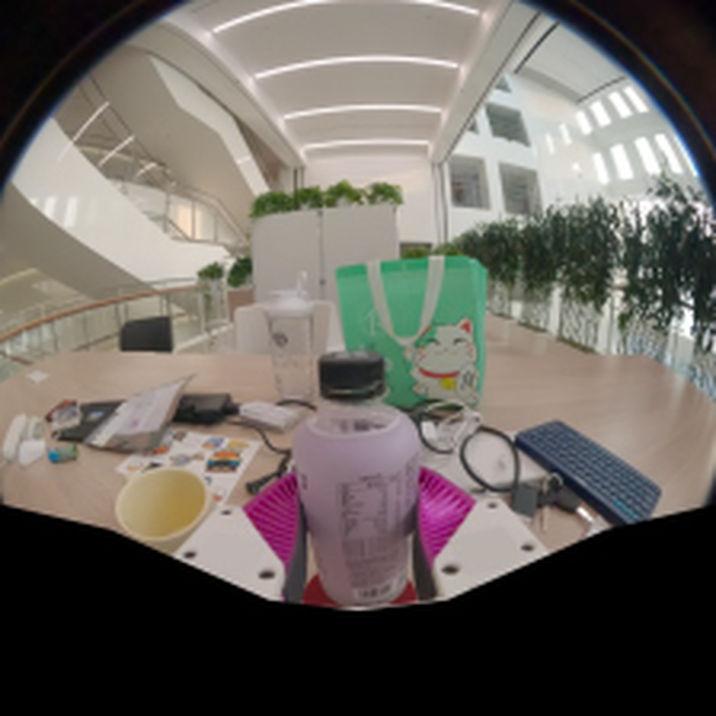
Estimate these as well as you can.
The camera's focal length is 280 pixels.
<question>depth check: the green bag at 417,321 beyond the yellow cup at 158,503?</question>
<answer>Yes.</answer>
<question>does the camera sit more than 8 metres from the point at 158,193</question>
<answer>No.</answer>
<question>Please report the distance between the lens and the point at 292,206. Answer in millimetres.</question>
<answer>Maybe 2649 millimetres.</answer>
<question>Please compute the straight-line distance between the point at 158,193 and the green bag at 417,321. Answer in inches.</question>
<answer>Best guess: 225.7 inches.</answer>
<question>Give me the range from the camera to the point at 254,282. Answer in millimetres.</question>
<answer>The point at 254,282 sits about 2842 millimetres away.</answer>
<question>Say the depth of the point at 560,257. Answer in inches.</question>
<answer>The camera is 88.6 inches from the point at 560,257.</answer>
